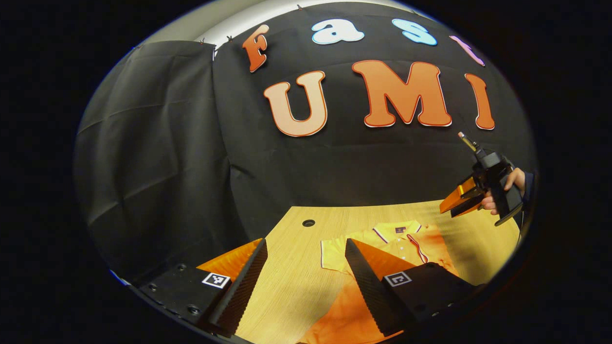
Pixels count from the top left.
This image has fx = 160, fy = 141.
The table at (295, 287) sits 31.6 centimetres from the camera.
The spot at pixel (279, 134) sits 72.3 centimetres from the camera.
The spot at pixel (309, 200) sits 80.6 centimetres from the camera.
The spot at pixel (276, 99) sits 65.3 centimetres from the camera.
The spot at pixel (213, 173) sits 76.4 centimetres from the camera.
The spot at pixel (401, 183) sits 60.6 centimetres from the camera.
